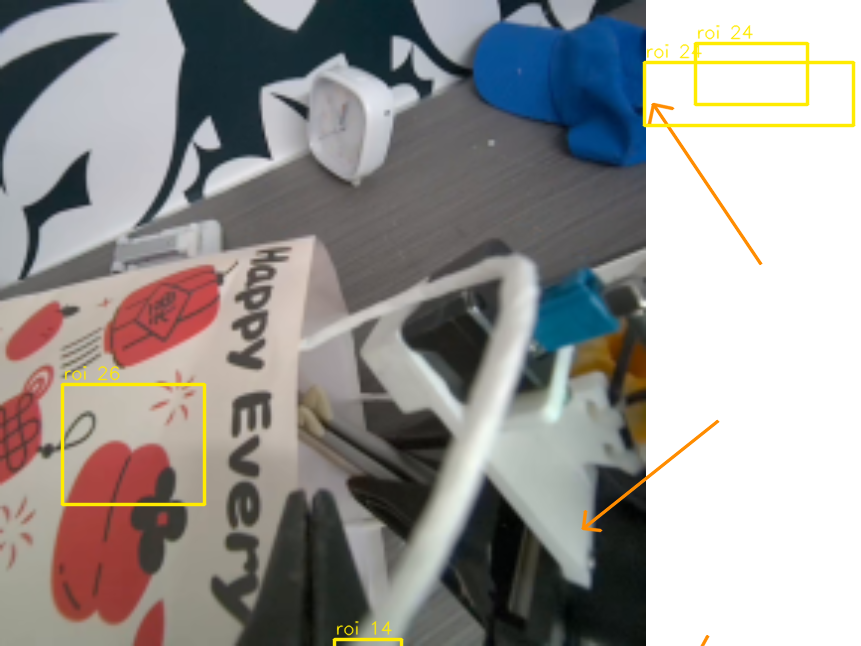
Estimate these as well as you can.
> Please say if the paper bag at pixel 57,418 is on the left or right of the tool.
left
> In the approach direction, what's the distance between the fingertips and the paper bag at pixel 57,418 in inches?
2.8 inches
